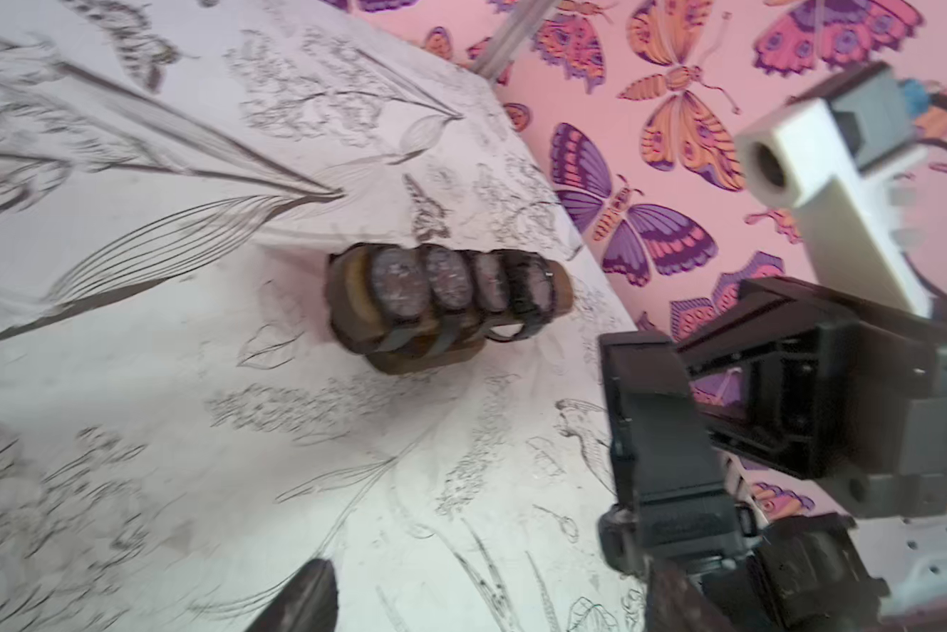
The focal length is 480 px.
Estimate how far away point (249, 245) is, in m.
0.310
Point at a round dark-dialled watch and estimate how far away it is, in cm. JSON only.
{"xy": [443, 263], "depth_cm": 28.6}
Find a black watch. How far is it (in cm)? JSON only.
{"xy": [524, 266], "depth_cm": 33.9}
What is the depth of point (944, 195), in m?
0.561
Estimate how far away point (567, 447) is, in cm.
44.2
